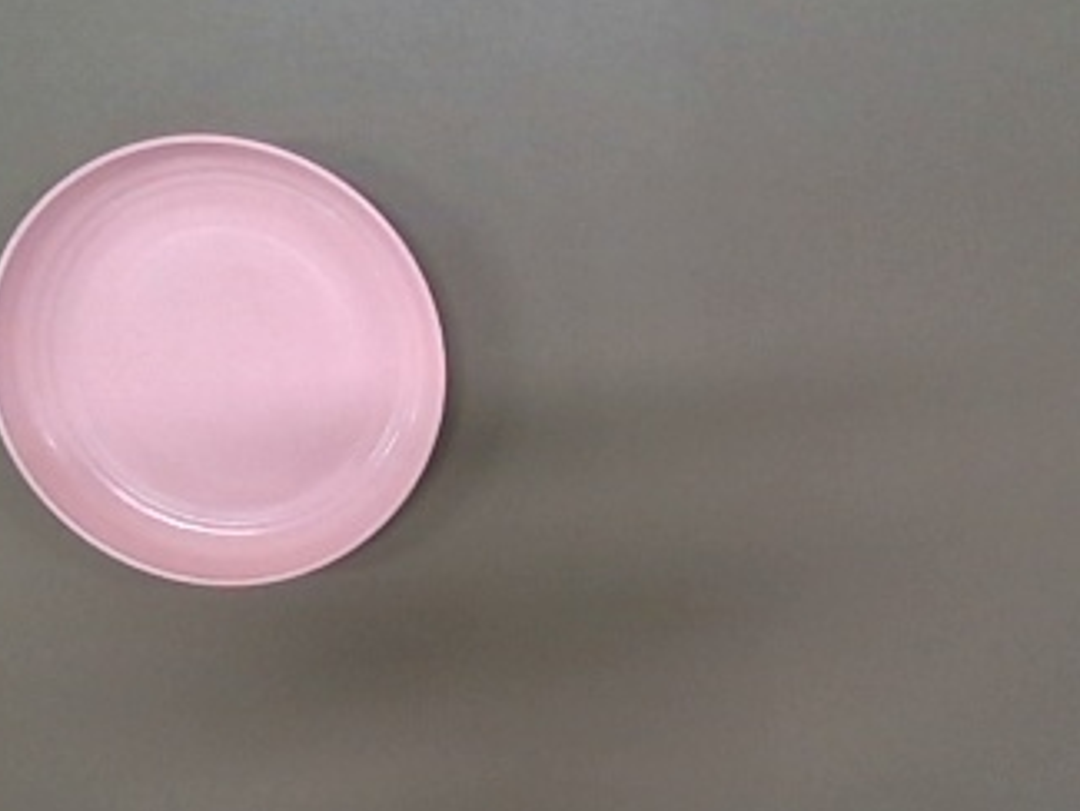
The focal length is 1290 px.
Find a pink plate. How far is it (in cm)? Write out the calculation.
Location: (214, 353)
Opposite edges: (214, 137), (214, 583)
Span in pixels = 583 - 137 = 446 px
Physical span ~ 19.6 cm
Depth = focal length * physical span / span in pixels = 1290 * 19.6 / 446 = 56.7 cm
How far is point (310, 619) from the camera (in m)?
0.614
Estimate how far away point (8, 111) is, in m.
0.546
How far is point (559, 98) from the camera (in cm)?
55.0
